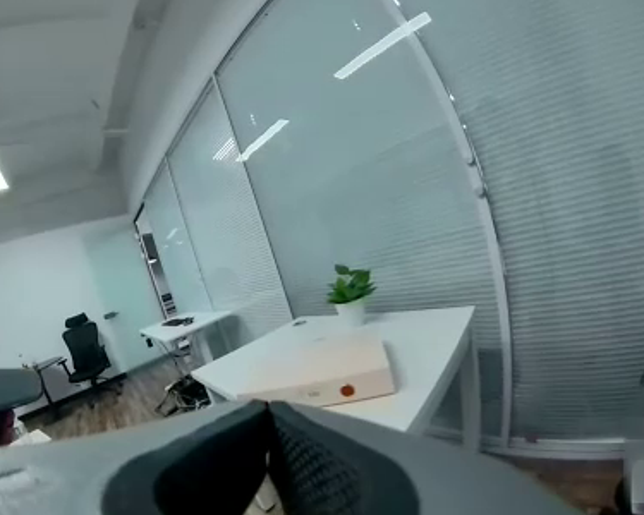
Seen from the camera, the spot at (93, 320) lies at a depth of 2.79 metres.
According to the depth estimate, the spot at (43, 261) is 2.43 metres from the camera.
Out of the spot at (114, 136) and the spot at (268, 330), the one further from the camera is the spot at (114, 136).
